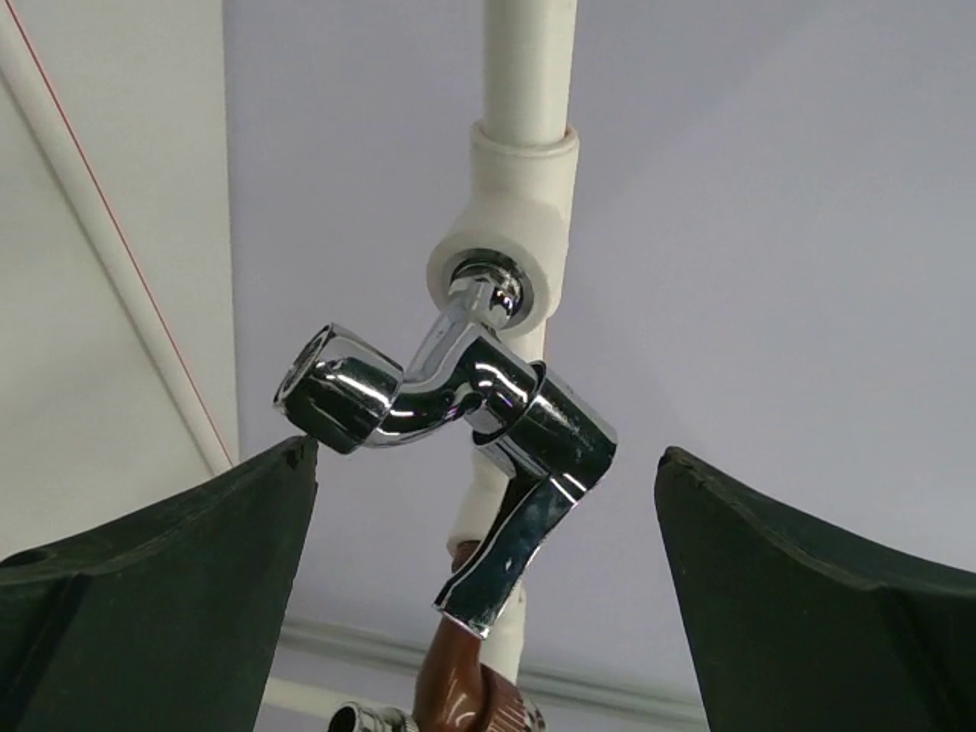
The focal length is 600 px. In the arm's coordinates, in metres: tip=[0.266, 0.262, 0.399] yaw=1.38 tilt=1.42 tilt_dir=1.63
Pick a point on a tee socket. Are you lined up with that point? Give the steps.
Tee socket: pixel (511, 229)
Spot straight below the gripper: (478, 437)
Gap right in the picture ≈ 0.050 m
Gap up in the picture ≈ 0.034 m
Picture right, in the arm's axes = (cos(yaw), sin(yaw)) = (cos(1.38), sin(1.38)) = (0.190, 0.982)
Picture up, in the arm's axes = (-sin(yaw), cos(yaw)) = (-0.982, 0.190)
Move = gap right × picture right + gap up × picture up = 0.050 × (0.190, 0.982) + 0.034 × (-0.982, 0.190) = (-0.024, 0.056) m
Target = tip + move = (0.266, 0.262) + (-0.024, 0.056) = (0.242, 0.318) m
Distance to move = √((-0.024)² + 0.056²) = 0.061 m
Lined up (within 0.02 m)? 0.061 ≥ 0.02, so no
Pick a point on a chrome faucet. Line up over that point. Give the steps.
Chrome faucet: pixel (496, 382)
Spot straight below the gripper: (478, 437)
Gap right in the picture ≈ 0.007 m
Gap up in the picture ≈ 0.013 m
Picture right, in the arm's axes = (cos(yaw), sin(yaw)) = (cos(1.38), sin(1.38)) = (0.190, 0.982)
Picture up, in the arm's axes = (-sin(yaw), cos(yaw)) = (-0.982, 0.190)
Move = gap right × picture right + gap up × picture up = 0.007 × (0.190, 0.982) + 0.013 × (-0.982, 0.190) = (-0.011, 0.009) m
Target = tip + move = (0.266, 0.262) + (-0.011, 0.009) = (0.255, 0.271) m
Distance to move = √((-0.011)² + 0.009²) = 0.014 m
Lined up before moving (within 0.02 m)? 0.014 < 0.02, so yes
